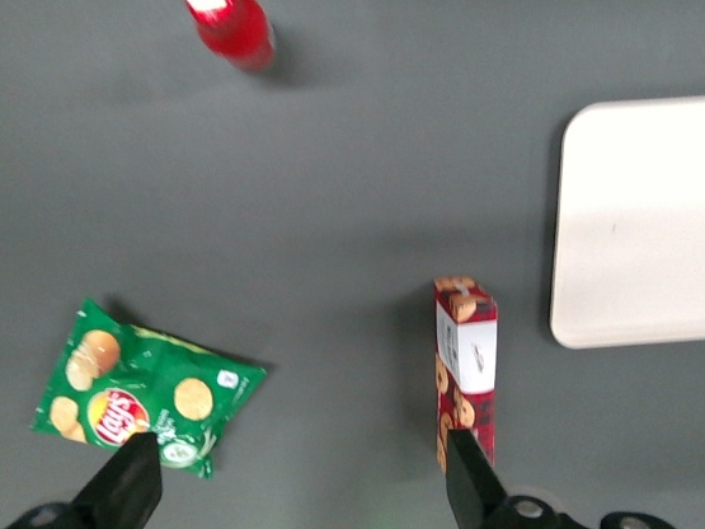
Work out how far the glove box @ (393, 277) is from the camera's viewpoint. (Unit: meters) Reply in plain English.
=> No glove box in view, so I can't say.
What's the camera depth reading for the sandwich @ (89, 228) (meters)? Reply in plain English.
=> I don't see any sandwich in this image.
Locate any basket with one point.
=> I can't spot any basket.
Do you have the tray in sight? (yes/no)
=> Yes
